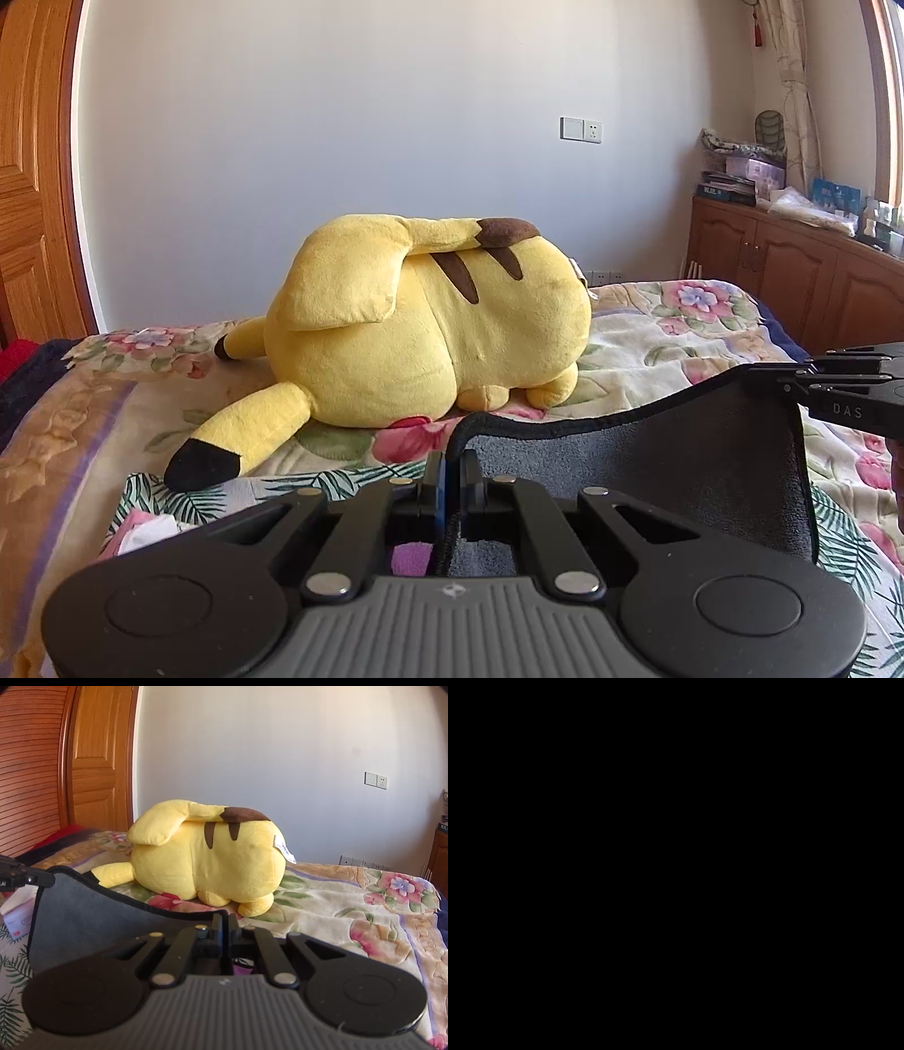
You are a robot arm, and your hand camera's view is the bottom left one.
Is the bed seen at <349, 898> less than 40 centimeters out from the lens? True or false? False
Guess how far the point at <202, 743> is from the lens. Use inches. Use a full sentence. The depth of the point at <202, 743> is 50.7 inches.
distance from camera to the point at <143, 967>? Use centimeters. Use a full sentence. The point at <143, 967> sits 6.3 centimeters from the camera.
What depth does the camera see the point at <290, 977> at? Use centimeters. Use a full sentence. Looking through the camera, the point at <290, 977> is about 5.6 centimeters away.
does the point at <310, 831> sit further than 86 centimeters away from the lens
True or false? True
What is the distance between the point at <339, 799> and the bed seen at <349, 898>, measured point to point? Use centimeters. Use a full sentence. As the crow flies, the point at <339, 799> to the bed seen at <349, 898> is 90.7 centimeters.
